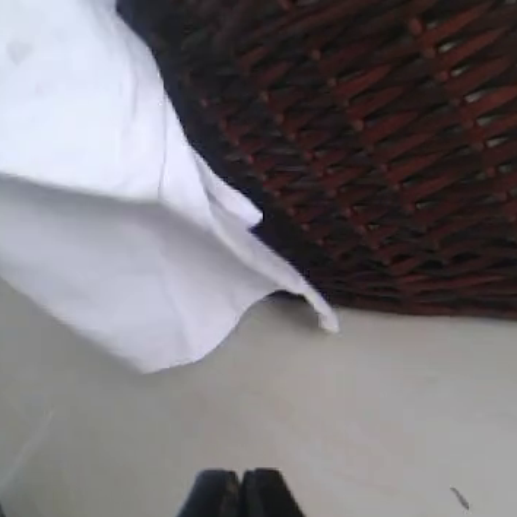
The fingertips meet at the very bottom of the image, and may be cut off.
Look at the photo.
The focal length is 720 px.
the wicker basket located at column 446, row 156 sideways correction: 9.2 centimetres right
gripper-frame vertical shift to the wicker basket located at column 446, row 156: 3.0 centimetres up
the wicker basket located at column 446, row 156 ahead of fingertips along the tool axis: 21.1 centimetres
